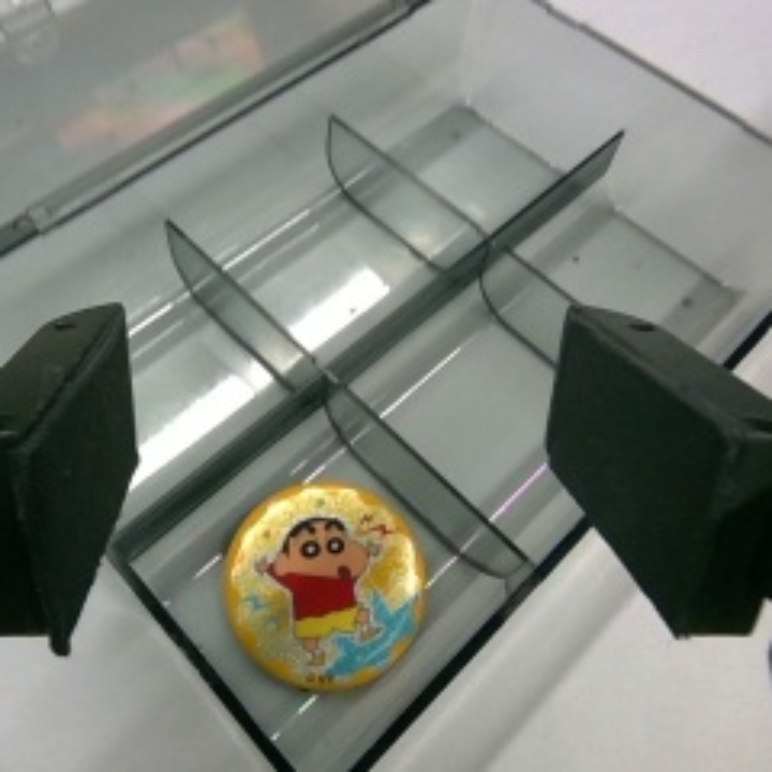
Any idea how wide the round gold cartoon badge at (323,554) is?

4.2 cm.

